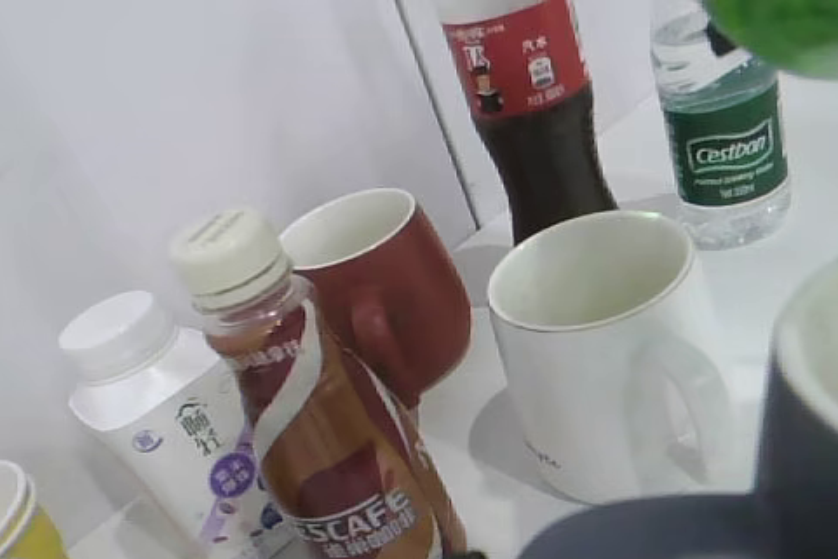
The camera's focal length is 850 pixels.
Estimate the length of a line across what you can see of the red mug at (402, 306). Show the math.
Actual span ≈ 11.3 cm
Endpoints: (332, 200), (449, 375)
Span in the image = √((449 − 332)² + (375 − 200)²) = 211 px
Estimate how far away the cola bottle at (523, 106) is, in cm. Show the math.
Actual span ≈ 5.8 cm
Endpoints: (475, 123), (591, 85)
Span in the image = √((591 − 475)² + (123 − 85)²) = 122 px
Distance from the camera = focal length × actual span ÷ span in the image = 850 × 5.8 ÷ 122 = 40.4 cm
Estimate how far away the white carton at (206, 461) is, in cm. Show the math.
Actual span ≈ 12.7 cm
Endpoints: (87, 310), (278, 552)
Span in the image = √((278 − 87)² + (552 − 310)²) = 308 px
Distance from the camera = focal length × actual span ÷ span in the image = 850 × 12.7 ÷ 308 = 35.0 cm
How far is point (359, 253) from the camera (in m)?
0.397
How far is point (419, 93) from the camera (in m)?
0.532
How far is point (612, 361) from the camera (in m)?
0.301
